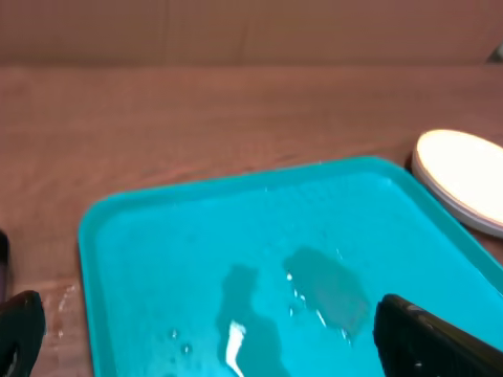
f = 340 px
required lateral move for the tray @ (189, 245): left
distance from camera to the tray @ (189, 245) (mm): 335
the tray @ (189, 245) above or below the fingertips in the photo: above
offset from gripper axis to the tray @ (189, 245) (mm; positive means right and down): -20, 125
